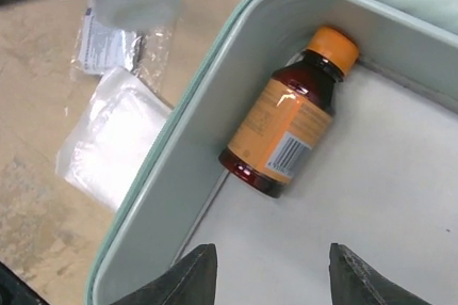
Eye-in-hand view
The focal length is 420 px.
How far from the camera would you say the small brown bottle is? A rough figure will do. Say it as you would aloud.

Twenty-three centimetres.

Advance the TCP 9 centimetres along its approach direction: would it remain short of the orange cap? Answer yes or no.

Yes.

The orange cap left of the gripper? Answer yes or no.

No.

